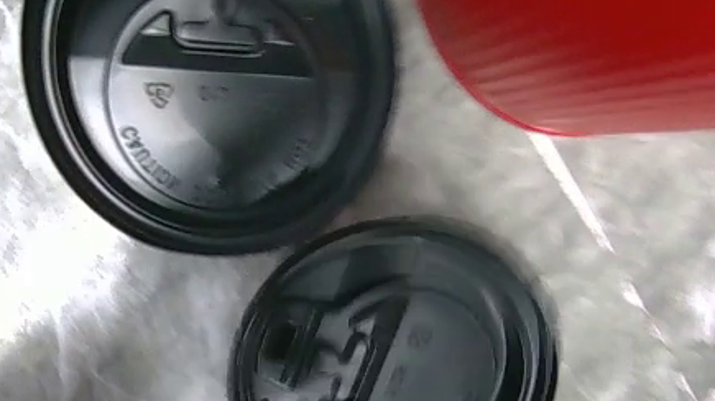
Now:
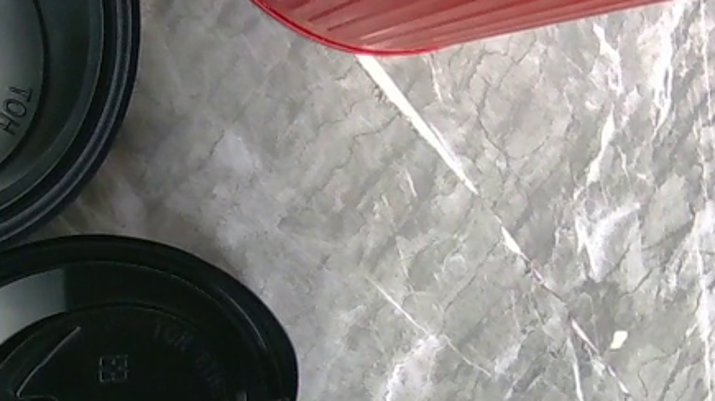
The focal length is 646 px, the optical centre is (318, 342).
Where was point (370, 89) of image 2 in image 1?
[537, 158]
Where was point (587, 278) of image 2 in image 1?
[700, 340]
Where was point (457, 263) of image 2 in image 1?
[585, 306]
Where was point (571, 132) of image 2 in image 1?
[702, 213]
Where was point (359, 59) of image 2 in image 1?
[534, 135]
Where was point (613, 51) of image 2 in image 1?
out of view
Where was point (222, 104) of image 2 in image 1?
[426, 154]
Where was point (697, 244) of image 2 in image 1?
out of view
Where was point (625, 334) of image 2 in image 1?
out of view
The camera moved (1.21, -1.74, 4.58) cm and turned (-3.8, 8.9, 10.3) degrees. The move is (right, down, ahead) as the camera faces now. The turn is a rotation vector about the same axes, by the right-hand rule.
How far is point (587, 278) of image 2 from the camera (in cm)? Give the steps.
In image 1: (700, 340)
Lens distortion: small
Without the rotation = (700, 340) rotated by (3.8, -8.9, -10.3) degrees = (568, 244)
Shift in y = 244 - 278 = -34 px
Pixels from centre = 244 - 342 = -98 px
Depth = (focal length × move down - pixels from centre × move ahead) / shift = (646 × (-1.74) - (-98) × 4.58) / (-34) = (-1124.04 - (-448.84)) / (-34) = -675.2 / (-34) = 19.9 cm
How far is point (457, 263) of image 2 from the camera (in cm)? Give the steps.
In image 1: (585, 306)
Lens distortion: small
Without the rotation = (585, 306) rotated by (3.8, -8.9, -10.3) degrees = (462, 229)
Shift in y = 229 - 263 = -34 px
Pixels from centre = 229 - 342 = -113 px
Depth = (focal length × move down - pixels from centre × move ahead) / shift = (646 × (-1.74) - (-113) × 4.58) / (-34) = (-1124.04 - (-517.54)) / (-34) = -606.5 / (-34) = 17.8 cm
